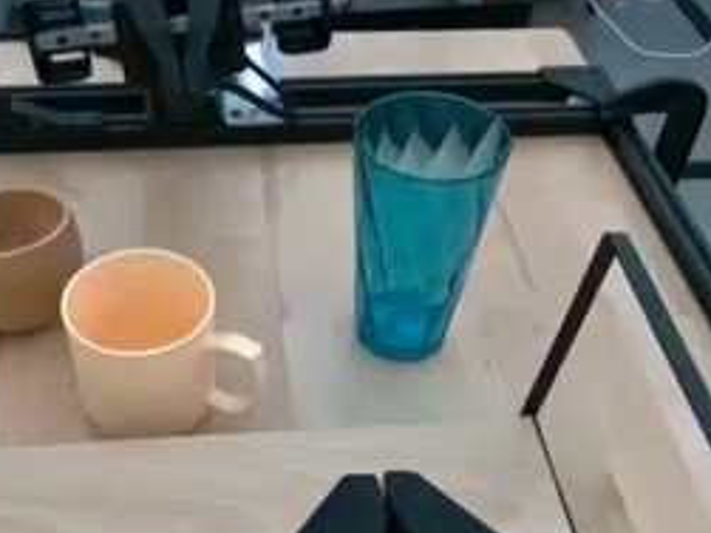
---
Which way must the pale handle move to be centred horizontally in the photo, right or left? Right.
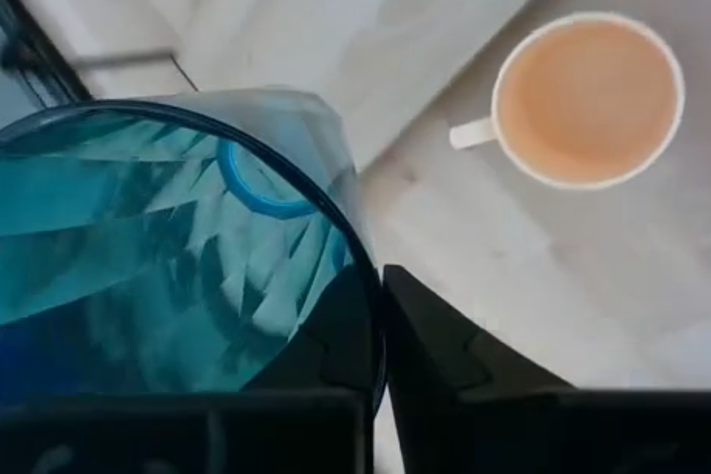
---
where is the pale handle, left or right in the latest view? Right.
